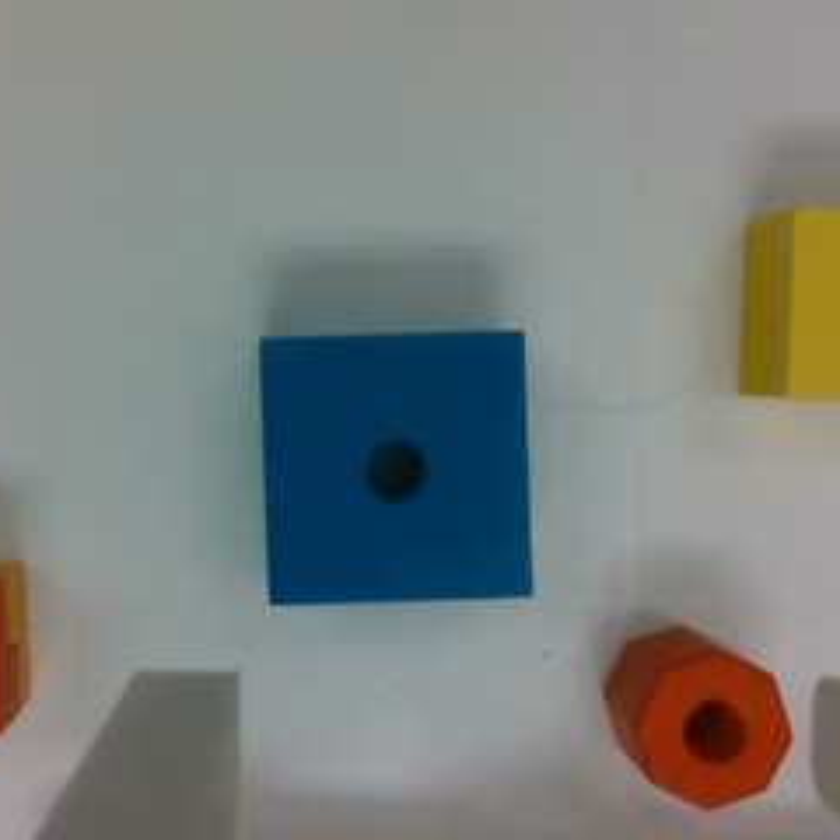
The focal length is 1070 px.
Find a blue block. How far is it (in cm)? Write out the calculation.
Position in the image: (393, 432)
Edges: (392, 338), (400, 600)
Apparent size = √((400 − 392)² + (600 − 338)²) = 262 px
Physical size ≈ 6.9 cm
Depth = focal length × physical size ÷ apparent size = 1070 × 6.9 ÷ 262 = 28.2 cm
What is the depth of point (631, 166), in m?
0.306
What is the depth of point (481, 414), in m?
0.279
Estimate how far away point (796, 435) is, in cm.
30.9
